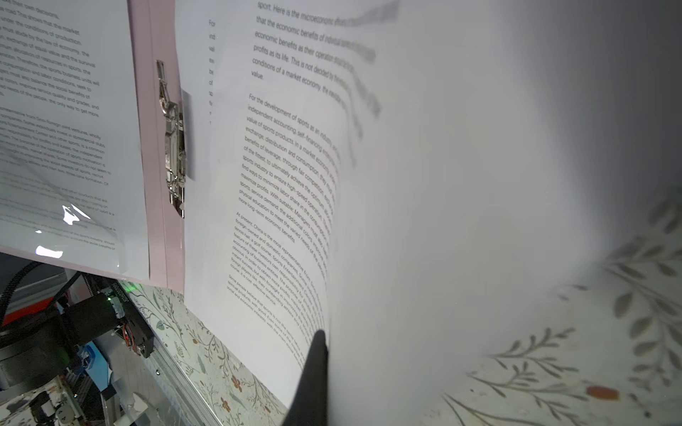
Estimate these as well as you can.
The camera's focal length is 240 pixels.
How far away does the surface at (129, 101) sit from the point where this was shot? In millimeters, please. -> Looks like 204 mm.
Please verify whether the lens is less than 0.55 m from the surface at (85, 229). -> Yep
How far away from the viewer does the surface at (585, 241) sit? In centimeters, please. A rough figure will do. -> About 9 cm.
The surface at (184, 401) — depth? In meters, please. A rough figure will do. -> It's 0.39 m away.
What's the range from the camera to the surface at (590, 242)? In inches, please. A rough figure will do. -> 4 in, roughly.
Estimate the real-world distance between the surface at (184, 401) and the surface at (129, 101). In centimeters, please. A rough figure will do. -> It comes to 43 cm.
